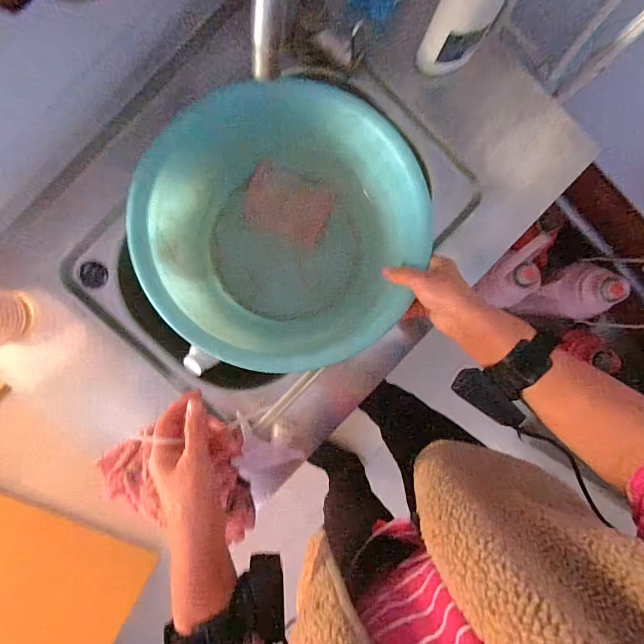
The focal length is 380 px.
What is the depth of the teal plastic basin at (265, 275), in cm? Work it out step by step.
Opposite edges: (126, 225), (432, 225)
Real span ≈ 40.7 cm
Span in the image = 432 − 126 = 306 px
Distance from the camera = focal length × real span ÷ span in the image = 380 × 40.7 ÷ 306 = 50.5 cm
